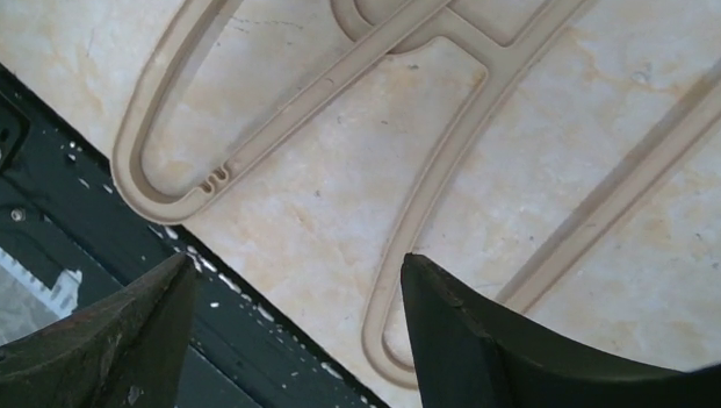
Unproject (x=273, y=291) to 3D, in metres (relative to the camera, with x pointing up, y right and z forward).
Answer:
(-0.062, -0.063, 0.358)

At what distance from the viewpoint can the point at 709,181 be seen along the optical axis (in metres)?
0.30

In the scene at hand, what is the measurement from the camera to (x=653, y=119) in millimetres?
301

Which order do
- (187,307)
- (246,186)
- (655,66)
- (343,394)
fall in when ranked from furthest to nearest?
(343,394) > (246,186) > (655,66) > (187,307)

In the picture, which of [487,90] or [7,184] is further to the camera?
[7,184]

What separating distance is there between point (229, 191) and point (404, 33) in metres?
0.16

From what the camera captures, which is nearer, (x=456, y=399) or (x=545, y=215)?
(x=456, y=399)

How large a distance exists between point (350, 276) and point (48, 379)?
28.9 centimetres

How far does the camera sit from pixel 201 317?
0.37m

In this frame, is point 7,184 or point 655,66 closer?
point 655,66

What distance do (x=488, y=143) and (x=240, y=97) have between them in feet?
0.53

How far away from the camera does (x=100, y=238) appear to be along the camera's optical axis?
0.36 meters

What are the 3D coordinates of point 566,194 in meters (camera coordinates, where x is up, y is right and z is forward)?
(0.006, 0.124, 0.317)

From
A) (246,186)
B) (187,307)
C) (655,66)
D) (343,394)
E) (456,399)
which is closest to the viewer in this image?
(456,399)

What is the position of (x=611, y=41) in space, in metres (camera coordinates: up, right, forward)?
(0.092, 0.141, 0.293)

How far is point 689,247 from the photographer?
316 mm

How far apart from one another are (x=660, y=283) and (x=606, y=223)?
0.05 meters

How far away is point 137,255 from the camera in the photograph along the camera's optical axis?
1.190 ft

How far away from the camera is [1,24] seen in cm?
33.6

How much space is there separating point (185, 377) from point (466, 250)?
23.2cm

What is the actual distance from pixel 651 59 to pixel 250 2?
0.783 feet

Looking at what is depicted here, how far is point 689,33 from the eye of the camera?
0.945 ft

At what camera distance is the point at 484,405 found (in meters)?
0.09
